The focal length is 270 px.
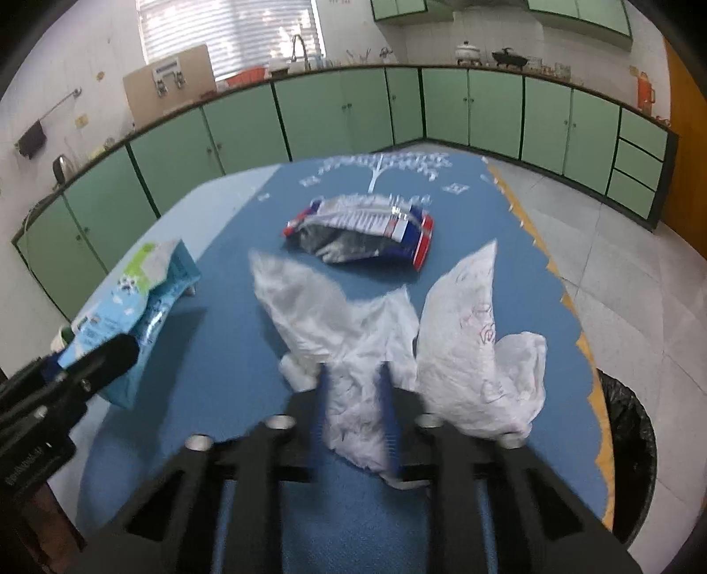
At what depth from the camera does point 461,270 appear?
12.5 cm

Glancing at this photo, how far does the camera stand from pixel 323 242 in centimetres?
21.5

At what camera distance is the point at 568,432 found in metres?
0.093

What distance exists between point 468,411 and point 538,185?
1938 millimetres

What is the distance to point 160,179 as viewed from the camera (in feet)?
3.495

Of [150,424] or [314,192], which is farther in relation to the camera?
[314,192]

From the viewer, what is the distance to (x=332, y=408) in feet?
0.374

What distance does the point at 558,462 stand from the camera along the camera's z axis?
0.084 m

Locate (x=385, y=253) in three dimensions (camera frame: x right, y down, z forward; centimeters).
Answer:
(2.1, -3.3, 18.5)

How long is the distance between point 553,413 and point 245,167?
1699 mm

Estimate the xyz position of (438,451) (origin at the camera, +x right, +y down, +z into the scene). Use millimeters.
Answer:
(23, 40, 62)

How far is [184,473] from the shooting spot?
49 mm

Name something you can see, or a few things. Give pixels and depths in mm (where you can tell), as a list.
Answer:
- black bag [628,459]
- blue tablecloth [221,353]: 161 mm

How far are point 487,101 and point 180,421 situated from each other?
237.0 centimetres

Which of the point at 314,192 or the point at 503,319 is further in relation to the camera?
the point at 314,192

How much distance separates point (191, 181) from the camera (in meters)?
1.197

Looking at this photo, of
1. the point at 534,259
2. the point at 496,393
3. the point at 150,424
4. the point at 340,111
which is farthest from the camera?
the point at 340,111

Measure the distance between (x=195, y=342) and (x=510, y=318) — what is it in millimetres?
213
